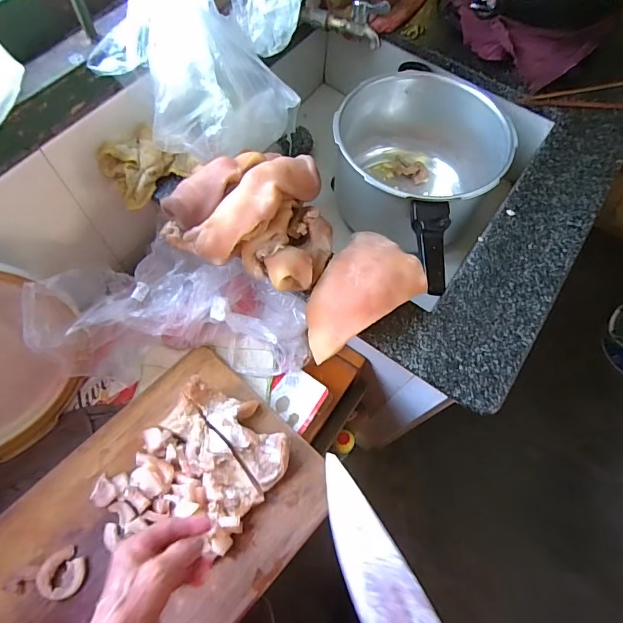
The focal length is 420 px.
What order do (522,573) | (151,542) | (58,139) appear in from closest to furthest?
(151,542) < (58,139) < (522,573)

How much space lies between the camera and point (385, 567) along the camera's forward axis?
39.9 centimetres

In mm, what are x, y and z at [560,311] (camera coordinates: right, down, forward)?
(788, -1, 1322)

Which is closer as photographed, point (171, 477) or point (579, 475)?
point (171, 477)

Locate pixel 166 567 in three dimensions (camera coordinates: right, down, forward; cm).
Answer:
(-12.2, 21.5, 35.2)

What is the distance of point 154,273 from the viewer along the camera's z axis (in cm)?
58.5

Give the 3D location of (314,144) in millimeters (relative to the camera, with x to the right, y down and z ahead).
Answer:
(5, -330, 825)

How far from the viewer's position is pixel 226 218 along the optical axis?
46.2 cm

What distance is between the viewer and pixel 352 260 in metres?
0.499

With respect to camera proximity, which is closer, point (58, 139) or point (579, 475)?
point (58, 139)

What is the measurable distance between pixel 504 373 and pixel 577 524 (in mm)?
989

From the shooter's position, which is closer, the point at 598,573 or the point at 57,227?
the point at 57,227

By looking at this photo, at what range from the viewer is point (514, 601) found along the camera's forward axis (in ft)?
3.488

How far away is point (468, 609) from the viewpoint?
3.432ft

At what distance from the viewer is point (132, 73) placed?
0.512 m

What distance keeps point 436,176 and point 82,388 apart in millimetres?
713

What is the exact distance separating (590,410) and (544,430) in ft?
0.528

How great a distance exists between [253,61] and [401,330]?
1.284 feet

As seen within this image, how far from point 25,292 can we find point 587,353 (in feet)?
4.801

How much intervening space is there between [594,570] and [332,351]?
1.171 meters

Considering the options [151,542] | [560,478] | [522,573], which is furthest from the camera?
[560,478]

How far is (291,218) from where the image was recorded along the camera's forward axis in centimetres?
50.4

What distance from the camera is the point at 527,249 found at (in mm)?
566
